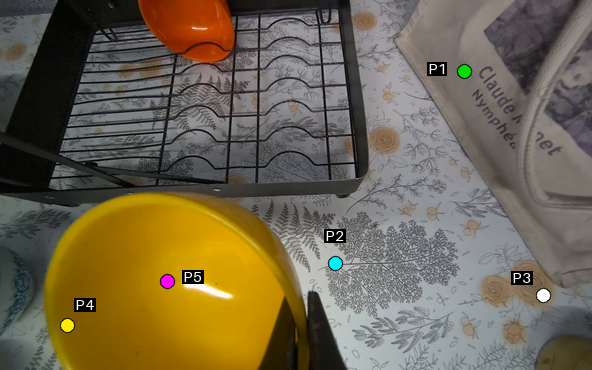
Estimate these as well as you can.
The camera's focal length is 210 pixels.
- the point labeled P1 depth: 24.2 cm
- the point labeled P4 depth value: 8.7 cm
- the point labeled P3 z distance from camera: 22.7 cm
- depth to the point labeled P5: 11.8 cm
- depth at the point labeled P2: 24.8 cm
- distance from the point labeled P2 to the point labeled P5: 18.0 cm
